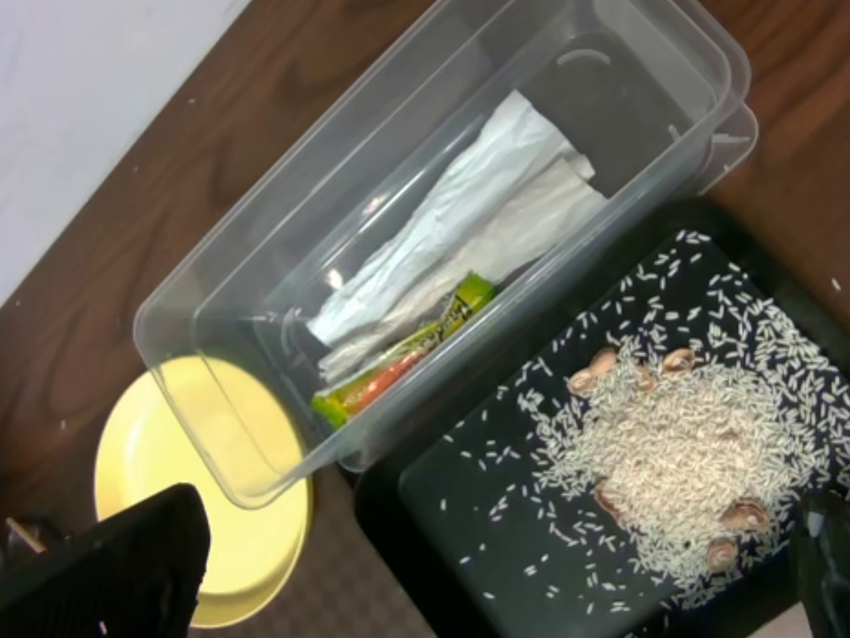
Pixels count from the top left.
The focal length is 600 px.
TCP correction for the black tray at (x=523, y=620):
Right 1.8 cm, down 23.9 cm.
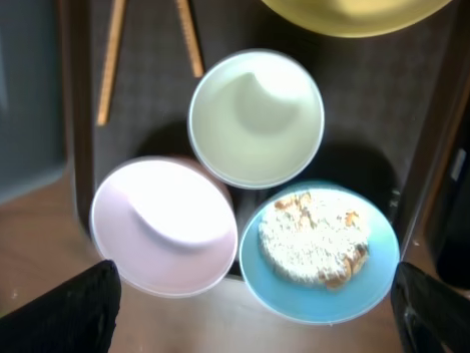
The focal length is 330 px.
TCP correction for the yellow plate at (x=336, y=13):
Right 5.9 cm, up 7.8 cm.
